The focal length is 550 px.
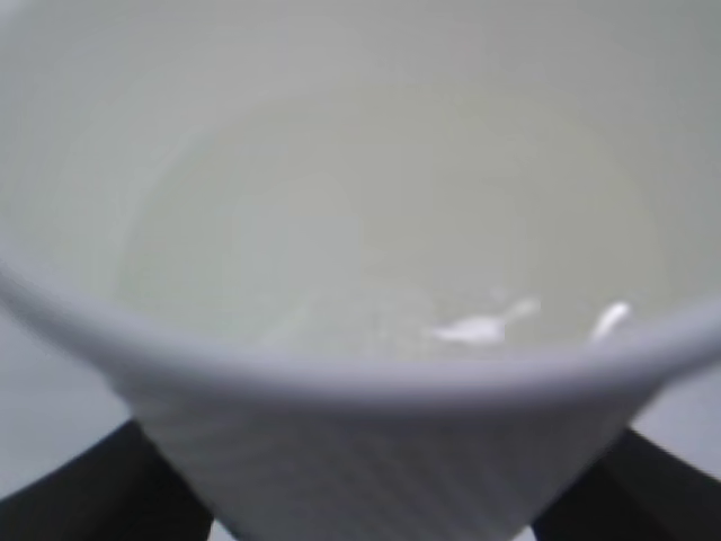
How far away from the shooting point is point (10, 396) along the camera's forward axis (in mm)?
365

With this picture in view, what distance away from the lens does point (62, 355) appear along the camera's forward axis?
380 mm

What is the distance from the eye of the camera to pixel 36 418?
1.150 feet

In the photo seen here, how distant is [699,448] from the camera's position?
0.293 m

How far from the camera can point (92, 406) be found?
1.163ft

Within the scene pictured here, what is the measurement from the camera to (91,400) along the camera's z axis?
35.8cm

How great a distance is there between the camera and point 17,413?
1.164ft

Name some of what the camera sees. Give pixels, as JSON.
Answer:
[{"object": "cup", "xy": [373, 440]}]
